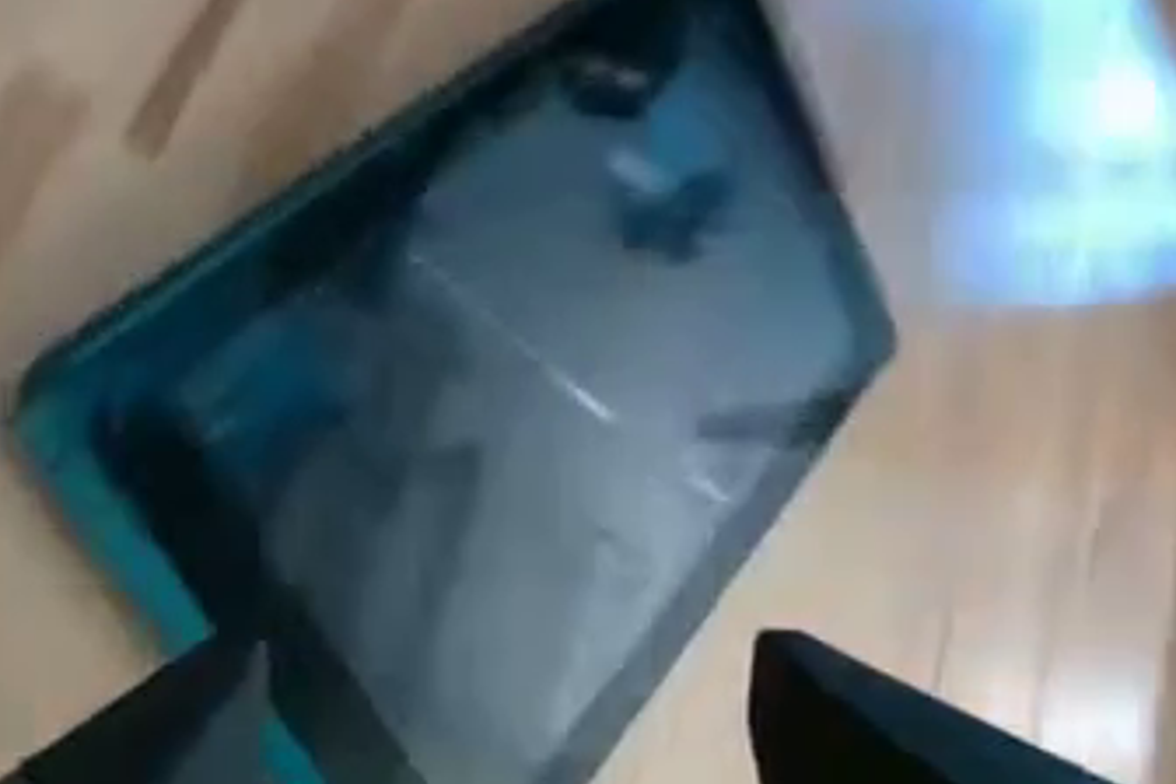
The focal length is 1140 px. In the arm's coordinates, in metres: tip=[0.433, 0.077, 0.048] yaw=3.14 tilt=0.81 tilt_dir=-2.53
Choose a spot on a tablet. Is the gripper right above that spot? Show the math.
Tablet: pixel (421, 446)
Spot straight below the gripper: (215, 645)
Gap right in the picture ≈ 0.030 m
Gap up in the picture ≈ 0.029 m
Picture right, in the arm's axes = (cos(yaw), sin(yaw)) = (cos(3.14), sin(3.14)) = (-1.000, 0.002)
Picture up, in the arm's axes = (-sin(yaw), cos(yaw)) = (-0.002, -1.000)
Move = gap right · picture right + gap up · picture up = 0.030 · (-1.000, 0.002) + 0.029 · (-0.002, -1.000) = (-0.030, -0.029) m
Target = tip + move = (0.433, 0.077) + (-0.030, -0.029) = (0.403, 0.048) m
Length of the move = √((-0.030)² + (-0.029)²) = 0.042 m
Lined up (within 0.02 m)? 0.042 ≥ 0.02, so no
